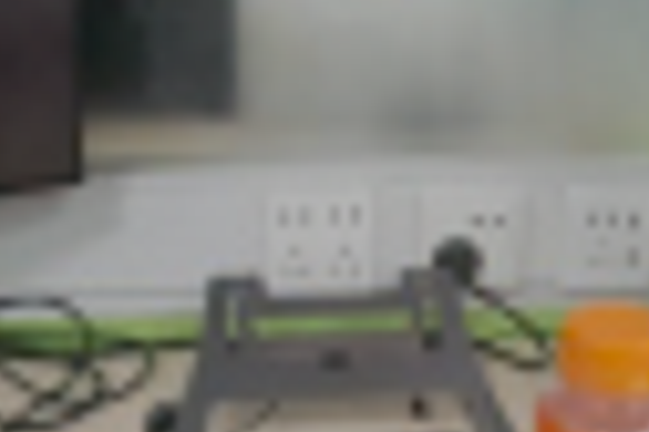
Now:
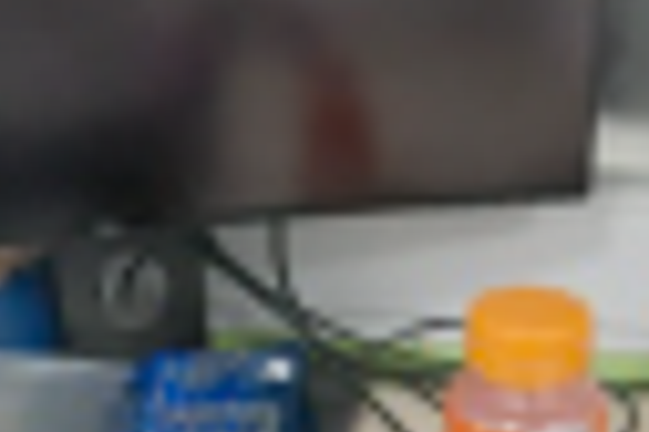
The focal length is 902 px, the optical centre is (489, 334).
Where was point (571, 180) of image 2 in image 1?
[69, 169]
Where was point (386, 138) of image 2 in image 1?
out of view
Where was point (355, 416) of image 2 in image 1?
out of view
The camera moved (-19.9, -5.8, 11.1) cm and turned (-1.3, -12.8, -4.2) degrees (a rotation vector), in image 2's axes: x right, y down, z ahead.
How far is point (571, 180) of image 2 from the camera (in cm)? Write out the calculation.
Match in image 1: (69, 169)
Lens distortion: too large to triangulate
Depth ≈ 51.9 cm
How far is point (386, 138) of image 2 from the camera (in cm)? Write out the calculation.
Match in image 1: out of view, so can't triangulate
Depth ≈ 48.5 cm
